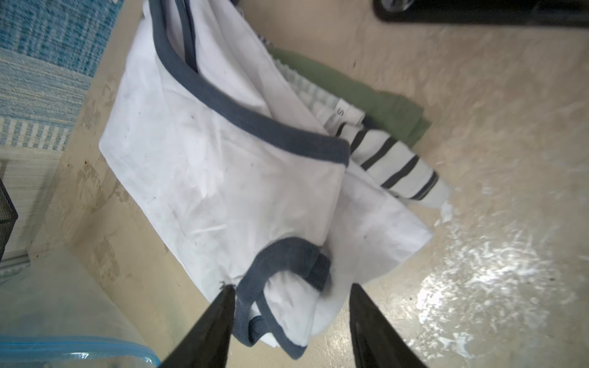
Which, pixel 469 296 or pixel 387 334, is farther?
pixel 469 296

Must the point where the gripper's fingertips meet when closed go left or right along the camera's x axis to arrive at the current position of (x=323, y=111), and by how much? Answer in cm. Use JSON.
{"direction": "right", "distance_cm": 2.4}

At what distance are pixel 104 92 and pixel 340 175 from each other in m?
0.473

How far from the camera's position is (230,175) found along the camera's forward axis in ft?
0.524

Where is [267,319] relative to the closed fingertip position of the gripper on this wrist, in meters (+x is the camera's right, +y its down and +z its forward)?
(-0.015, 0.028, 0.032)

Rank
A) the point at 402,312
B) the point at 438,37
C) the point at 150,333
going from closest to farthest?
the point at 438,37 → the point at 402,312 → the point at 150,333

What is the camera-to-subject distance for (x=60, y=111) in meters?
0.416

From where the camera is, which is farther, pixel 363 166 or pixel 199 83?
pixel 199 83

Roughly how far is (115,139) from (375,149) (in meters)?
0.309

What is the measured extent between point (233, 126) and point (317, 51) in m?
0.116

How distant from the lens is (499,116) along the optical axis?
150 millimetres

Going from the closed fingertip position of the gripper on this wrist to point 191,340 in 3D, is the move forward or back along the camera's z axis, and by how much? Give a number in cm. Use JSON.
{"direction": "back", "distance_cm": 3.1}

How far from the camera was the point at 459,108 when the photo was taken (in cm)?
16.0

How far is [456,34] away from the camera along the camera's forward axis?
0.158 m

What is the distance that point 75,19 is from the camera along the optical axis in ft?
1.091

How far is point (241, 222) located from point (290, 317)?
6.8 cm

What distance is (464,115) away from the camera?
159 millimetres

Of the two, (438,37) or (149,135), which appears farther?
(149,135)

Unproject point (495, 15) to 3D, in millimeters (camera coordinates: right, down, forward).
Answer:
(142, -108, 143)

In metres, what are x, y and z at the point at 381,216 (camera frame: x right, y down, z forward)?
(0.059, 0.021, 0.137)

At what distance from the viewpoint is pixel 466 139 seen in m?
0.159

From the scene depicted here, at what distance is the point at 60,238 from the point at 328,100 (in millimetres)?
693

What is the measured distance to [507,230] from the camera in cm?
15.2

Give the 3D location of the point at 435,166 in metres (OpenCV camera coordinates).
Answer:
(0.117, -0.012, 0.169)

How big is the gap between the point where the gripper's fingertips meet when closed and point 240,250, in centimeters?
7.2

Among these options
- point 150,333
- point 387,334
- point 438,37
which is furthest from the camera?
point 150,333

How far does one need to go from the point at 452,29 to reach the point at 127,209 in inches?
19.18
